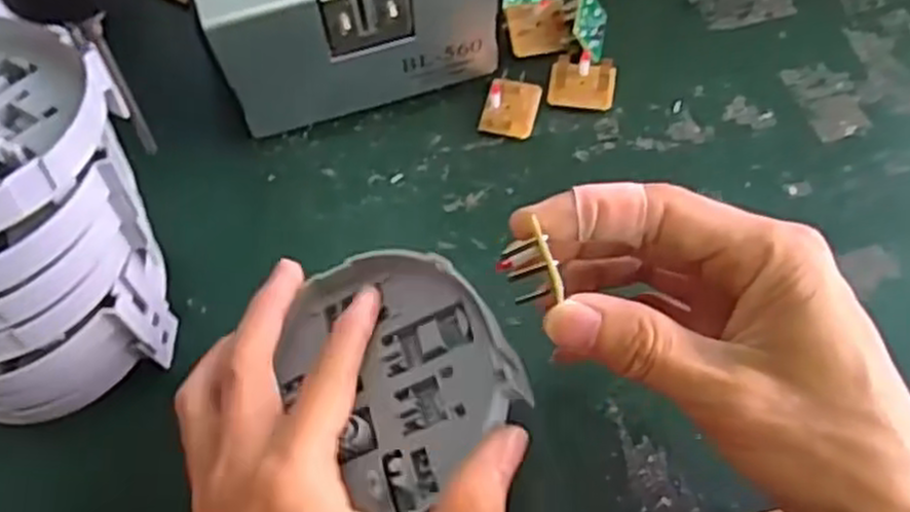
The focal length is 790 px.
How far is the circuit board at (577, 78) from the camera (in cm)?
37.9
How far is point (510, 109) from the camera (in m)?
0.372
